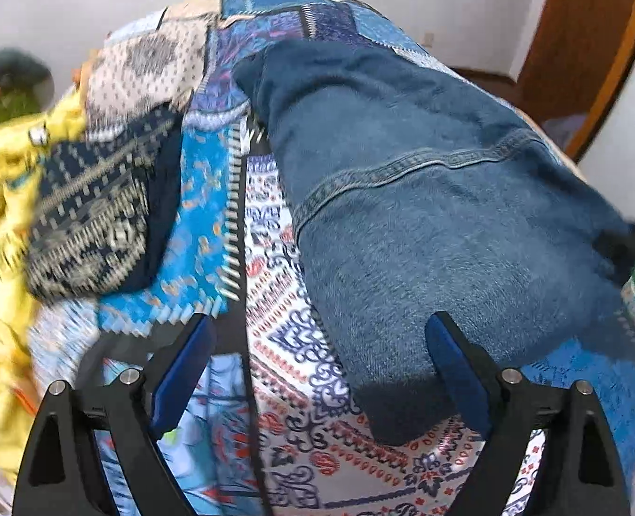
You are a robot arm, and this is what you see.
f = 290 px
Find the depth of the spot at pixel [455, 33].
123.4 centimeters
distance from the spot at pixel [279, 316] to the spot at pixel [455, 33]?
197.6 centimeters
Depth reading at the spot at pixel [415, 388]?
10.5 centimeters
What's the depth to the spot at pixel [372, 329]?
12.3 centimeters
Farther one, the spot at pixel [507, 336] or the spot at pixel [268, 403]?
the spot at pixel [268, 403]
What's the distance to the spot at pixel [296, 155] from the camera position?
17.9 centimeters
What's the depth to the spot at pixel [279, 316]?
18.4 centimeters
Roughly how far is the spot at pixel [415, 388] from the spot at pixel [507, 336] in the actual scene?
4.9 centimeters
